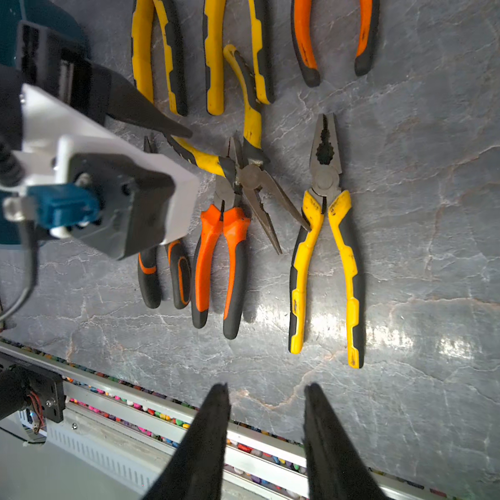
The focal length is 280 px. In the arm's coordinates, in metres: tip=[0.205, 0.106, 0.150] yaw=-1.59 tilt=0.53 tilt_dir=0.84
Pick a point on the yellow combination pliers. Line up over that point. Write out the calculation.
Yellow combination pliers: at (350, 261)
Going straight down, the gripper lands at: (336, 288)
Error right in the image ≈ 0.012 m
Error up in the image ≈ 0.025 m
Image right, in the arm's axes = (cos(yaw), sin(yaw)) = (cos(-1.59), sin(-1.59)) = (-0.019, -1.000)
Image up, in the arm's axes = (-sin(yaw), cos(yaw)) = (1.000, -0.019)
Move = error right × image right + error up × image up = 0.012 × (-0.019, -1.000) + 0.025 × (1.000, -0.019) = (0.025, -0.012) m
Target = tip + move = (0.205, 0.106) + (0.025, -0.012) = (0.230, 0.094) m
Distance to move = √(0.025² + (-0.012)²) = 0.028 m
Lined up already (within 0.02 m)? 0.028 ≥ 0.02, so no
